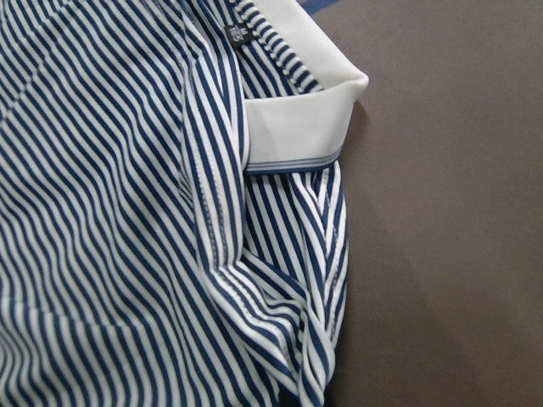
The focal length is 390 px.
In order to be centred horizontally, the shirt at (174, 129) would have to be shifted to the right.
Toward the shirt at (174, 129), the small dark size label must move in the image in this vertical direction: down.
